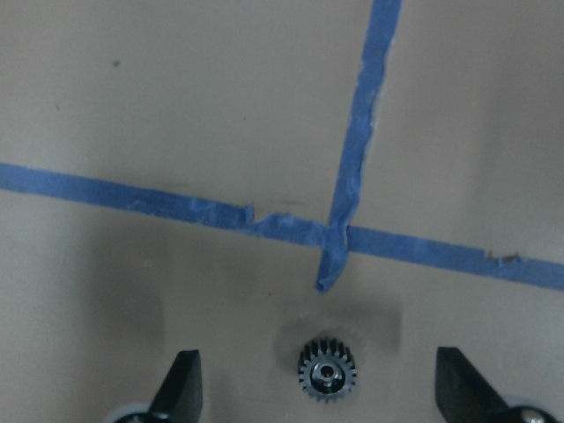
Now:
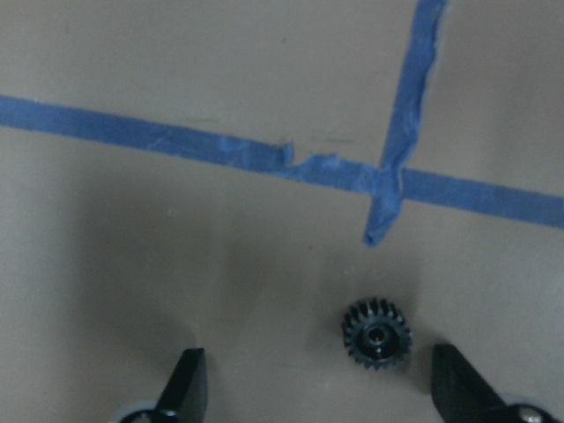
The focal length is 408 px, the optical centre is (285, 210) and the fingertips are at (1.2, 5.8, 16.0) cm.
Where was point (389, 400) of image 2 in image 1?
out of view
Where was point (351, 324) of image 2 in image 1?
[304, 362]
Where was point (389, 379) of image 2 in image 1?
[340, 411]
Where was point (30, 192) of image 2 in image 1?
[22, 246]
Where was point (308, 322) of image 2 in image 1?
[269, 359]
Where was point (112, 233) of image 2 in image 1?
[96, 282]
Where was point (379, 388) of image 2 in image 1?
[331, 418]
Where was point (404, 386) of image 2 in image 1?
[353, 417]
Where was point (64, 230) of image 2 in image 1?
[53, 279]
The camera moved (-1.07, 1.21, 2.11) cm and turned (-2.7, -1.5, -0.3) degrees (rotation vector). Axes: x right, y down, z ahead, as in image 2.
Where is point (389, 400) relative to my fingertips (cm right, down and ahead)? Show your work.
In image 1: out of view, so can't triangulate
Depth ≈ 14.6 cm
Right of the camera = (x - centre x) * depth / focal length = (389 - 285) * 14.6 / 408 = 3.7 cm
Down from the camera = (y - centre y) * depth / focal length = (400 - 210) * 14.6 / 408 = 6.8 cm
Offset = (right, down, depth) - fingertips = (3.7, 6.8, 14.6) - (1.2, 5.8, 16.0) = (2.5, 1.0, -1.4) cm
Between the fingers? maybe
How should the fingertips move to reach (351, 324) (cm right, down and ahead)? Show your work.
In image 1: (304, 362)
Lens distortion: small
With the camera's turn undone = (304, 362) rotated by (2.7, 1.5, 0.3) degrees = (314, 341)
Disparity in x = 314 - 351 = -37 px
Pixels from centre = 314 - 285 = 29 px
Depth = (focal length * move right - pixels from centre * move ahead) / disparity = (408 * (-1.07) - 29 * 2.11) / (-37) = (-436.56 - 61.19) / (-37) = -497.75 / (-37) = 13.5 cm
Right of the camera = (x - centre x) * depth / focal length = (351 - 285) * 13.5 / 408 = 2.2 cm
Down from the camera = (y - centre y) * depth / focal length = (324 - 210) * 13.5 / 408 = 3.8 cm
Offset = (right, down, depth) - fingertips = (2.2, 3.8, 13.5) - (1.2, 5.8, 16.0) = (1.0, -2.0, -2.5) cm
Between the fingers? no
